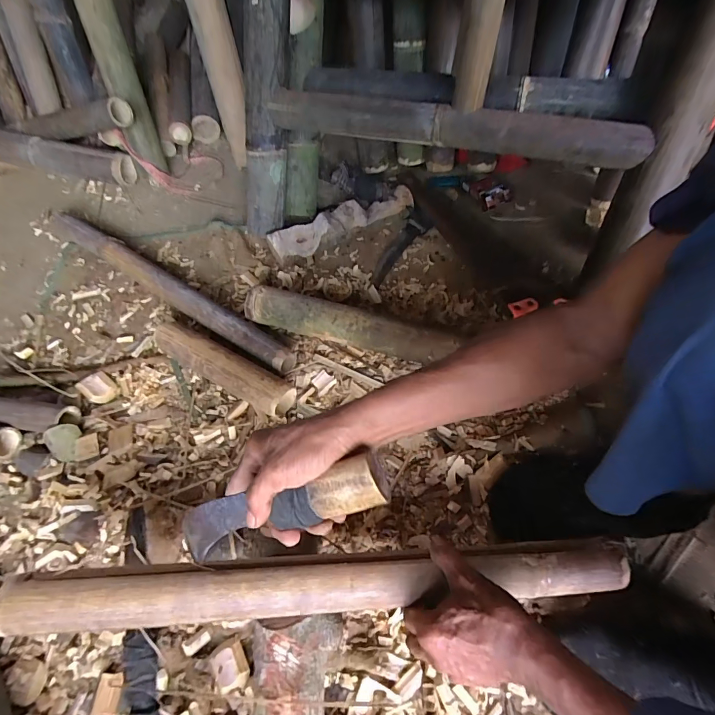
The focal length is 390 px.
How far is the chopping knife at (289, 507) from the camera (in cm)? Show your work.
Opposite edges: (183, 537), (384, 473)
Actual span across the view ~ 19.6 cm
Span in the image = sqrt((384 - 183)**2 + (537 - 473)**2) = 211 px
Depth = focal length * actual span / span in the image = 390 * 19.6 / 211 = 36.2 cm
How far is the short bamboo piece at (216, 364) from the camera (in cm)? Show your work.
Opposite edges: (154, 330), (291, 408)
Actual span across the view ~ 25.2 cm
Span in the image = sqrt((291 - 154)**2 + (408 - 330)**2) = 158 px
Depth = focal length * actual span / span in the image = 390 * 25.2 / 158 = 62.2 cm
